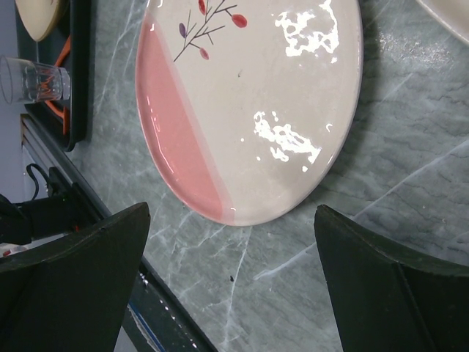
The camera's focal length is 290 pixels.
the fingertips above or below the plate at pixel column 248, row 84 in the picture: below
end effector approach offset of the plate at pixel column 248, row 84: 89 mm
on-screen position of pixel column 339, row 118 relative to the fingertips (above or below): above
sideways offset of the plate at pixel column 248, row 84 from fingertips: 10 mm right
